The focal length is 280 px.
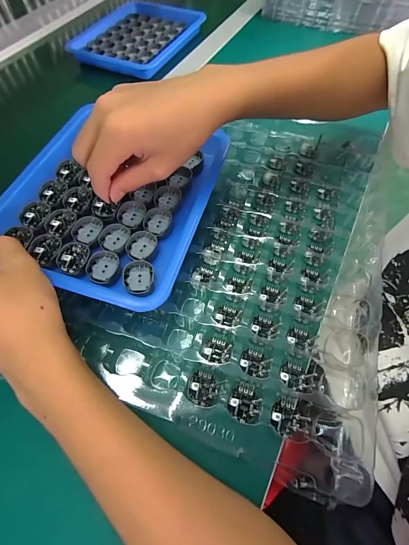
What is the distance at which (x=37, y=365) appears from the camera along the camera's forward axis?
6.35 inches

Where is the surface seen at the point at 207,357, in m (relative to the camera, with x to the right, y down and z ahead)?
(0.003, 0.070, 0.231)

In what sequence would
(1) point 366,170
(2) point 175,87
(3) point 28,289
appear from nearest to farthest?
(3) point 28,289 < (2) point 175,87 < (1) point 366,170

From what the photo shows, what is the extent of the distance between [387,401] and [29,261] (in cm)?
34.8

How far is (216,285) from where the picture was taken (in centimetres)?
26.5

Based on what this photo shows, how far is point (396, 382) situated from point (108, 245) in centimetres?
31.0

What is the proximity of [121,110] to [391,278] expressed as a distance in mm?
271

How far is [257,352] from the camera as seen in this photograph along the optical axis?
0.232 metres

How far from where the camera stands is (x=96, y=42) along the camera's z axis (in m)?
0.497

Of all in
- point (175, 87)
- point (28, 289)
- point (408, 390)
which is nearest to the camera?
point (28, 289)

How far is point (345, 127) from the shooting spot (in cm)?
33.6

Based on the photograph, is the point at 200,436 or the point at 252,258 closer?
the point at 200,436

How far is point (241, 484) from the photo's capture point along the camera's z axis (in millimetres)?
184

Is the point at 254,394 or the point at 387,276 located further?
the point at 387,276

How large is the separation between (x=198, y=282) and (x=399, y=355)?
215 millimetres

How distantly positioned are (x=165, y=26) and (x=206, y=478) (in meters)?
0.683

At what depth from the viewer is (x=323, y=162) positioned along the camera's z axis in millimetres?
341

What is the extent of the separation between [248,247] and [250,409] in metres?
0.148

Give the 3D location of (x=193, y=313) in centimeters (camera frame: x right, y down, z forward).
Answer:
(-1.0, 3.7, 25.2)

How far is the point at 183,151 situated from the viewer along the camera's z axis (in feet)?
0.706

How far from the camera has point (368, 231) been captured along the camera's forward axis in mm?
290

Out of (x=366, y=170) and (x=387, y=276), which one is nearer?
(x=387, y=276)

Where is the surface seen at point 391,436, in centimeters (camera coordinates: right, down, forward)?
(18.5, 16.2, 27.8)
